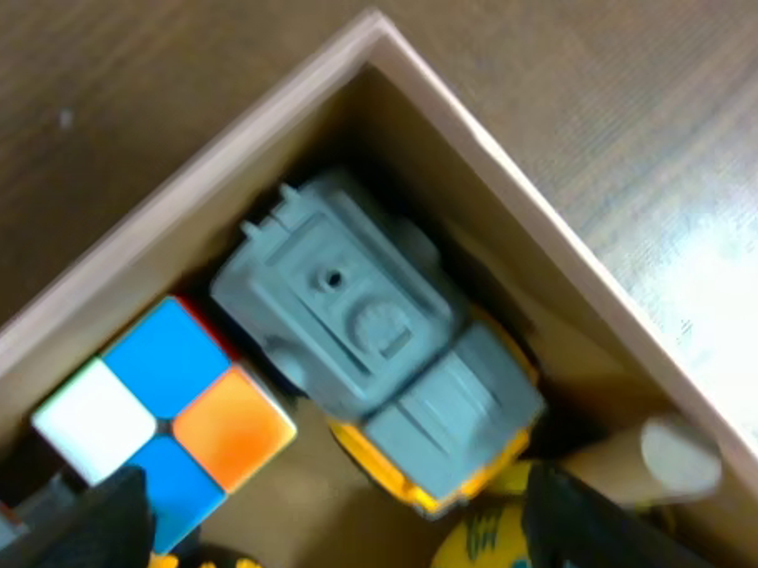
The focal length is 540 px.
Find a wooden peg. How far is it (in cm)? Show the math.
Position in the image: (650, 463)
Edges: (625, 430), (660, 503)
Size in the image = sqrt((660 - 625)^2 + (503 - 430)^2) = 81 px
Physical size: about 1.6 cm
Distance = focal length * physical size / size in the image = 540 * 1.6 / 81 = 10.7 cm
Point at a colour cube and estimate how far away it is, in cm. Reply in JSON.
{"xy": [169, 415], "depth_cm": 14.2}
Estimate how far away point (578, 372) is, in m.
0.14
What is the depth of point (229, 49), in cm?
19.3
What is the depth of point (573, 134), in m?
0.20
